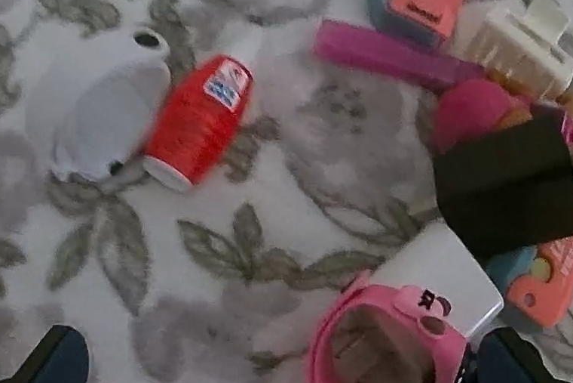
If a robot told to pick up whichever of the red bottle seen at column 199, row 120 or the pink toy wristwatch is on the right grabbed the wrong one, which did it grab?
Answer:
the red bottle
An instruction says 'move ___ from the pink toy wristwatch to reach the red bottle seen at column 199, row 120' in the camera's view. Which word would make it wrong, left or right?
Answer:
right
